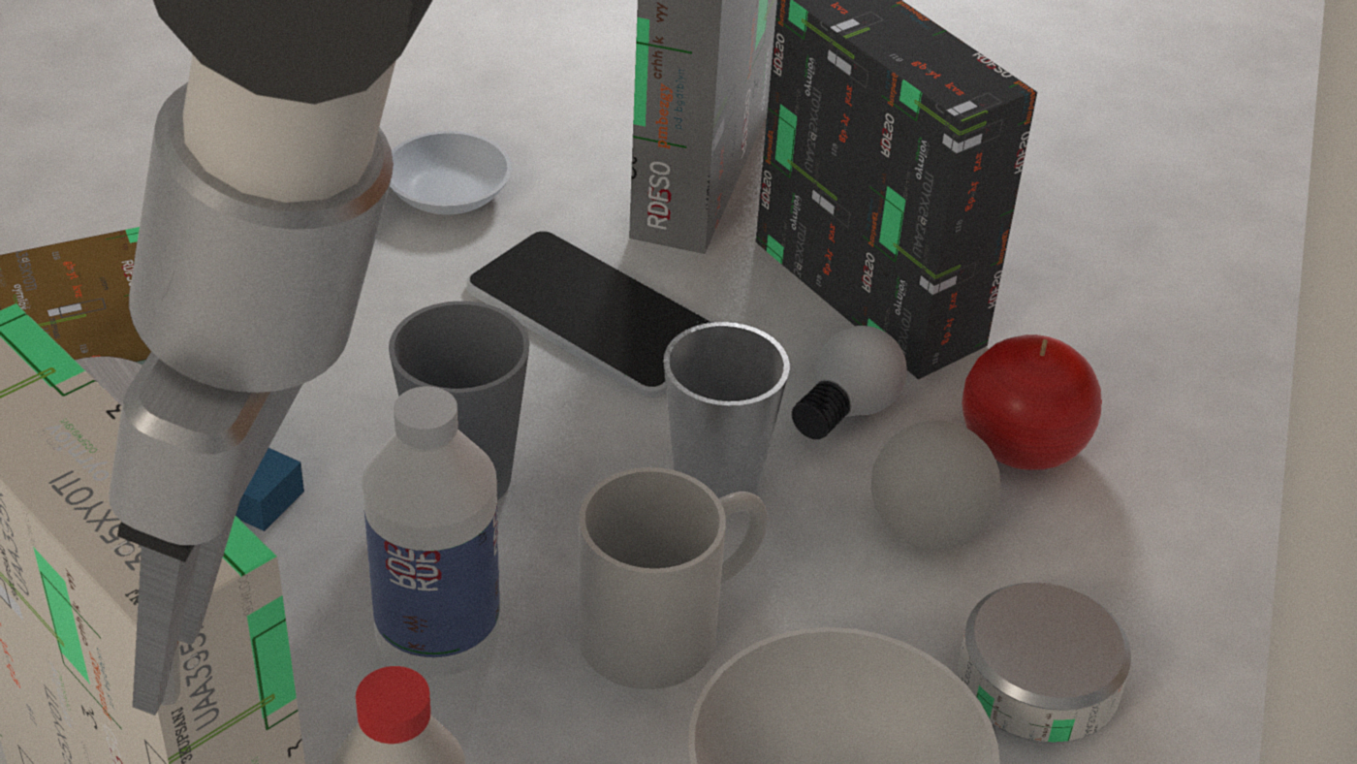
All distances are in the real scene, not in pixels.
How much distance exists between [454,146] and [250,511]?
0.358m

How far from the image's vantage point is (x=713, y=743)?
0.951 m

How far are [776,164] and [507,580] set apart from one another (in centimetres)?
33.9

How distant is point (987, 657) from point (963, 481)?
10.4 centimetres

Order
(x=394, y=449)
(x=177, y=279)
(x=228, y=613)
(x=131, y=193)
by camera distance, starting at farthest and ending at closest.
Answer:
1. (x=131, y=193)
2. (x=394, y=449)
3. (x=228, y=613)
4. (x=177, y=279)

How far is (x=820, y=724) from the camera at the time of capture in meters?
0.987

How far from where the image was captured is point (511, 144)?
53.74 inches

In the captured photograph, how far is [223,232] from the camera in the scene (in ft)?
1.579

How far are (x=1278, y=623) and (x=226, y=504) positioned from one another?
29.0cm

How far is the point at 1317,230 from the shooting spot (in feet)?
1.476

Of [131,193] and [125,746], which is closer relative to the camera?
[125,746]

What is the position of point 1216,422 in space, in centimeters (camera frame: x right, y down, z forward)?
(32.5, 2.4, 118.2)

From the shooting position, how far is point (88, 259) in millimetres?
1235

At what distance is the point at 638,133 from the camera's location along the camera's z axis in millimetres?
1234

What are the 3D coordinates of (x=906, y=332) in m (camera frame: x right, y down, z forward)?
(0.139, -0.030, 1.189)

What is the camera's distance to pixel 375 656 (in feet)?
3.338

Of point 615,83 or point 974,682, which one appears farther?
point 615,83
